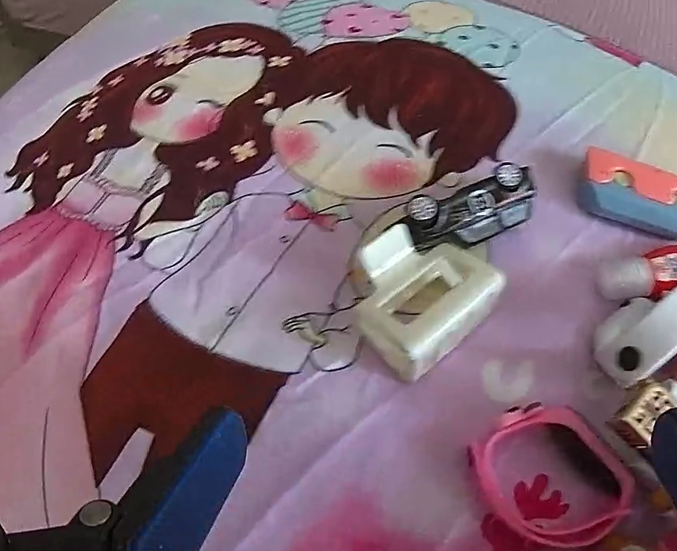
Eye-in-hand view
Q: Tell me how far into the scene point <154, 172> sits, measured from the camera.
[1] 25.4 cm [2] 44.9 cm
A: 1
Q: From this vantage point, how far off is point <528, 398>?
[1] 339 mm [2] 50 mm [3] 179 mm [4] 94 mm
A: 3
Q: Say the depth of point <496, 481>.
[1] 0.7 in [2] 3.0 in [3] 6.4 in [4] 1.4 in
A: 3
